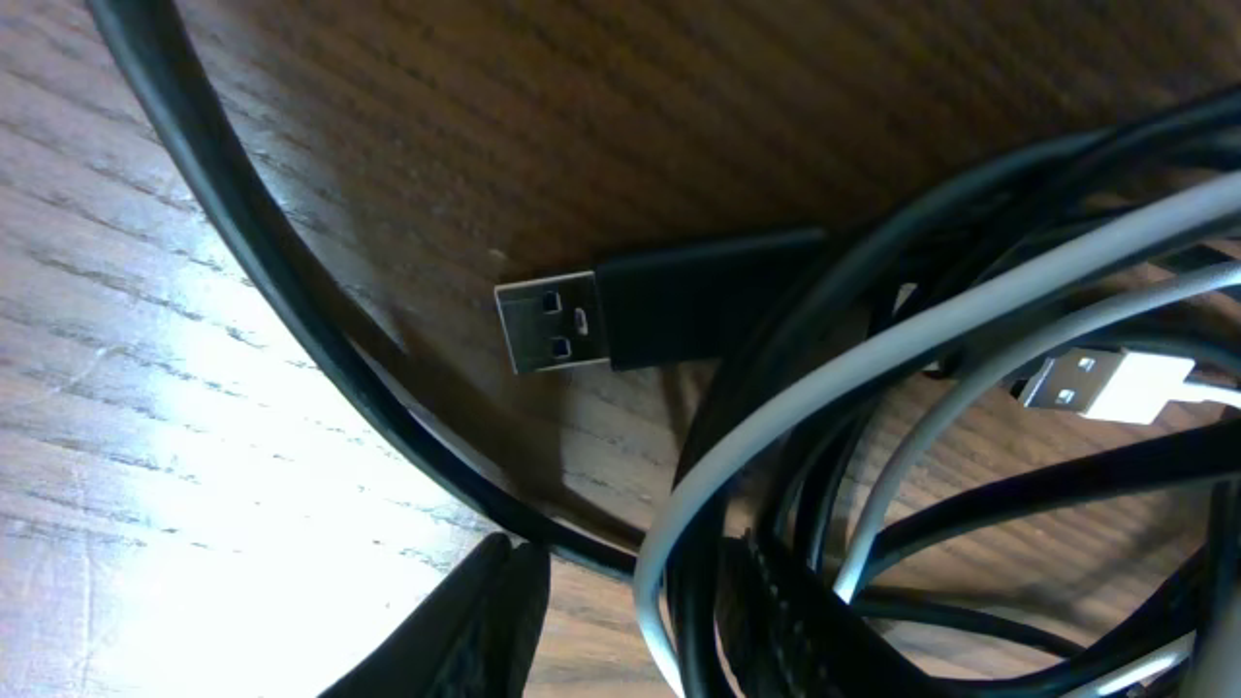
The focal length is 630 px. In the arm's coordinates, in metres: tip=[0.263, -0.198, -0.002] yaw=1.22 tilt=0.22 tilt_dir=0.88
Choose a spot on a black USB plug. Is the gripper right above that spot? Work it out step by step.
Black USB plug: pixel (666, 307)
Spot straight below the gripper: (610, 538)
Gap right in the picture ≈ 0.007 m
Gap up in the picture ≈ 0.041 m
Picture right, in the arm's axes = (cos(yaw), sin(yaw)) = (cos(1.22), sin(1.22)) = (0.344, 0.939)
Picture up, in the arm's axes = (-sin(yaw), cos(yaw)) = (-0.939, 0.344)
Move = gap right · picture right + gap up · picture up = 0.007 · (0.344, 0.939) + 0.041 · (-0.939, 0.344) = (-0.036, 0.021) m
New position = tip + move = (0.263, -0.198) + (-0.036, 0.021) = (0.227, -0.177) m
Length of the move = √((-0.036)² + 0.021²) = 0.042 m
Lined up (within 0.02 m)? 0.042 ≥ 0.02, so no
